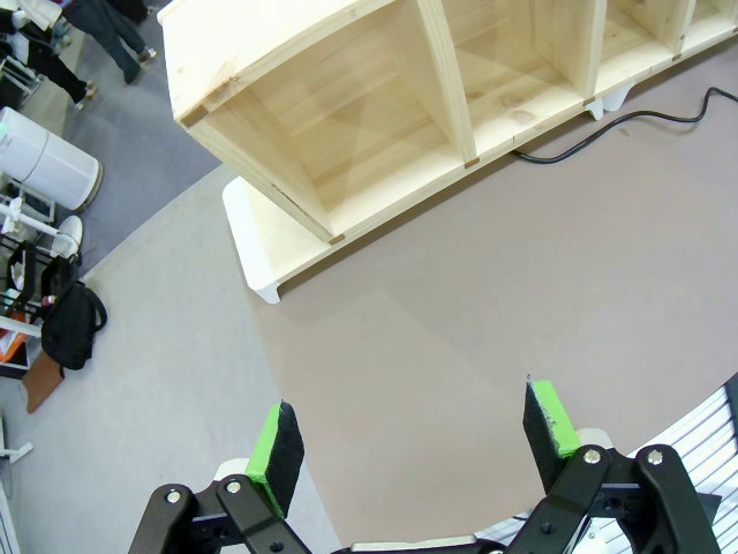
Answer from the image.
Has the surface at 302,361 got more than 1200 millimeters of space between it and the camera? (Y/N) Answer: N.
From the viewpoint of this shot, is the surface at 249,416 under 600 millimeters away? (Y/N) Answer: N.
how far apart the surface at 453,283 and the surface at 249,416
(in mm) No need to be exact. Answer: ~1195 millimeters.
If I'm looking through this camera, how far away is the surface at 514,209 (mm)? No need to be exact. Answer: ~513 millimeters.
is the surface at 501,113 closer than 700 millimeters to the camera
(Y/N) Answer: Y.
